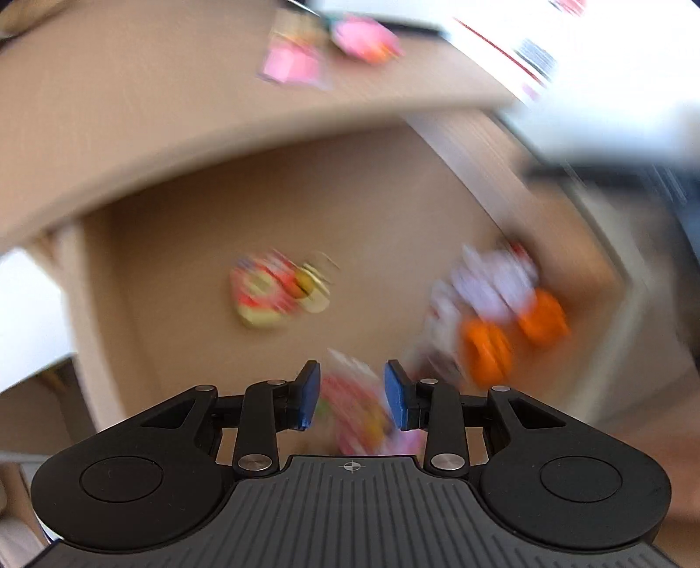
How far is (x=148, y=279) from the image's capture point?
0.771ft

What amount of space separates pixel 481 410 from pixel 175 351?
221 millimetres

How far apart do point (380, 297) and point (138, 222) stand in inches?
9.31

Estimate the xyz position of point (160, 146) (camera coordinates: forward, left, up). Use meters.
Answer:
(0.143, 0.106, 0.080)

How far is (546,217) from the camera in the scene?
33.9 centimetres

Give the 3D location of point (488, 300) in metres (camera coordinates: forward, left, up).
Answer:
(0.295, -0.128, -0.008)

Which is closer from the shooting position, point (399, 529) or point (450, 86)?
point (399, 529)

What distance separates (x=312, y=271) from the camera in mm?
279

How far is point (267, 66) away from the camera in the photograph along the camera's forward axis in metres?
0.194

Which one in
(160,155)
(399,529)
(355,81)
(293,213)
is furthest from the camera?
(293,213)

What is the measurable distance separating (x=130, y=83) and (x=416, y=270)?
301 mm

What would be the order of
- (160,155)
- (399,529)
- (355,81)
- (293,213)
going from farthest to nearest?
1. (293,213)
2. (355,81)
3. (160,155)
4. (399,529)

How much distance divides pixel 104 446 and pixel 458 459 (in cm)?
8.1

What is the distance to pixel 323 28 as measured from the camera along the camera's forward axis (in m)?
0.236

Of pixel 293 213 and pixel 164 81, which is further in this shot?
pixel 293 213

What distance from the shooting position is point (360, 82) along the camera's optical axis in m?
0.209

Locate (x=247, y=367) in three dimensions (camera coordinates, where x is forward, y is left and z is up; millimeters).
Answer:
(232, 79, -57)

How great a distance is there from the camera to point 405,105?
0.215 m

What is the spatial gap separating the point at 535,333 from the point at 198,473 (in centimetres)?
32.4

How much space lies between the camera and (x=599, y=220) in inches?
12.22

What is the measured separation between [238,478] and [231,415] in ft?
0.105

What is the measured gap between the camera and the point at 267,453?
6.4 centimetres

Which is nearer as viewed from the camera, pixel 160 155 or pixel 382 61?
pixel 160 155
